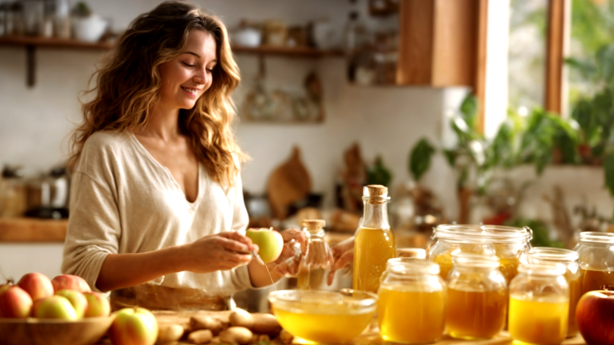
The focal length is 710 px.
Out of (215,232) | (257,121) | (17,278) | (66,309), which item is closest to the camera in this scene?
(66,309)

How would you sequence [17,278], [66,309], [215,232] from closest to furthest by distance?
[66,309] < [215,232] < [17,278]

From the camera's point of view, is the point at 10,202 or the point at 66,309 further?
the point at 10,202

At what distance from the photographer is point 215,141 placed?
6.64ft

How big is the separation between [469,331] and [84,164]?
40.1 inches

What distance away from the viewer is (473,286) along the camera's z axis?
4.52 ft

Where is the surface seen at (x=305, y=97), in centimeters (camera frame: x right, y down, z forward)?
(-1, -47, 441)

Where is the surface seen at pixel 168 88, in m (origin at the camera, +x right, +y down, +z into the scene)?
(-0.37, -0.22, 1.86)

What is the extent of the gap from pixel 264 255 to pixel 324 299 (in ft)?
0.56

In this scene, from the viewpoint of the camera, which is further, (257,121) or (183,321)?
(257,121)

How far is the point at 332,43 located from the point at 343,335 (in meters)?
3.05

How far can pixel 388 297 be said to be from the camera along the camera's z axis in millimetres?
1355

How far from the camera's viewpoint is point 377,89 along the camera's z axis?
4257mm

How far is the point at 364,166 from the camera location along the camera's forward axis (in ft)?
14.1

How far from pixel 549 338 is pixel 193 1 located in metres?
3.36

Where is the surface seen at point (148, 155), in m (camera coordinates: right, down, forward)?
(-0.42, -0.04, 1.86)

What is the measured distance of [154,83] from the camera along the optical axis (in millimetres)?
1853

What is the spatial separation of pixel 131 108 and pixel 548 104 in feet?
8.16

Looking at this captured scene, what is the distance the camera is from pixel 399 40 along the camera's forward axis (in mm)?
3624

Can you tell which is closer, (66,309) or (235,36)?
(66,309)

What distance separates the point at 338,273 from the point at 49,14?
2.11 meters

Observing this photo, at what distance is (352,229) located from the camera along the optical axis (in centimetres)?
370

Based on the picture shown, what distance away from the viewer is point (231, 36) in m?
4.08
